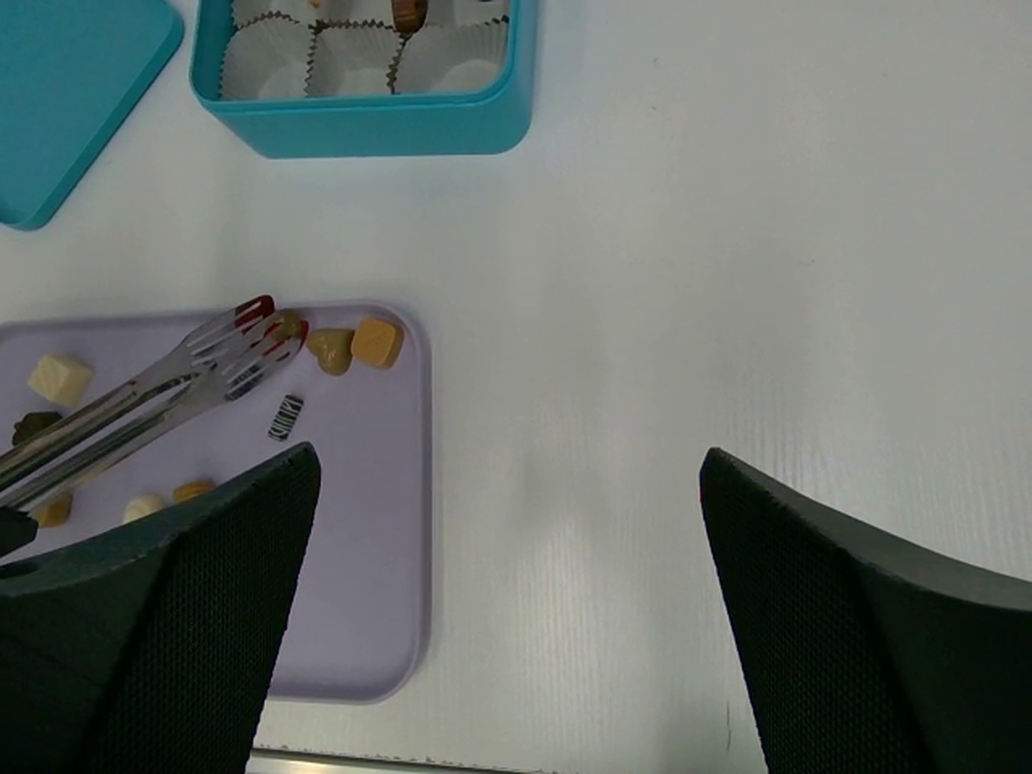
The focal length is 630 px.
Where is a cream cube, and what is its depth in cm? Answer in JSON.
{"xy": [62, 378], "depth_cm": 38.1}
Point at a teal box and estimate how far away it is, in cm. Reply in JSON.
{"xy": [489, 120], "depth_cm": 33.5}
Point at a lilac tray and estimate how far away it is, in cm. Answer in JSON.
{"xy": [360, 616], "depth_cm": 34.8}
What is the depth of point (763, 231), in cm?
33.9
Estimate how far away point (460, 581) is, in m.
0.343
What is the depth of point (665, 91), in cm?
35.8
